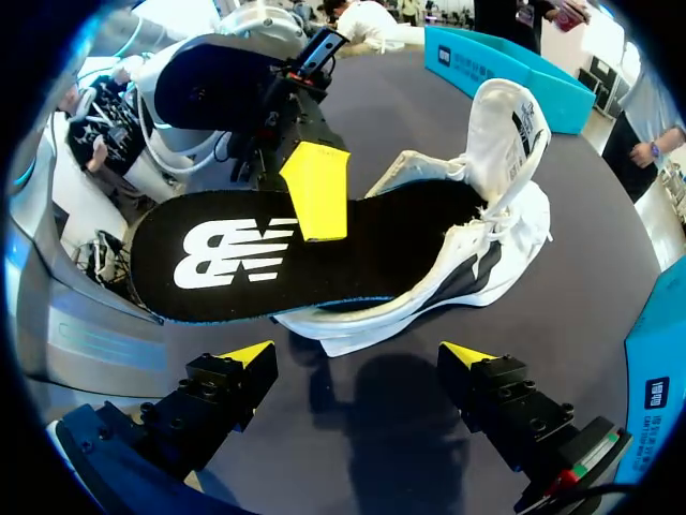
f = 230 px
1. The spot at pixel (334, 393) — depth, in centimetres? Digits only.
18
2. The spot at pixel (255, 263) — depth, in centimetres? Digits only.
8
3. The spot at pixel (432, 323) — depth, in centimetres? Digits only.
20
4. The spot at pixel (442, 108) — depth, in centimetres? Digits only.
33
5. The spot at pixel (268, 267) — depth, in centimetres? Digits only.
8
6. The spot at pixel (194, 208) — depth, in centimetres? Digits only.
7
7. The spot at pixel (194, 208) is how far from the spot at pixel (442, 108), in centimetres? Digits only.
44
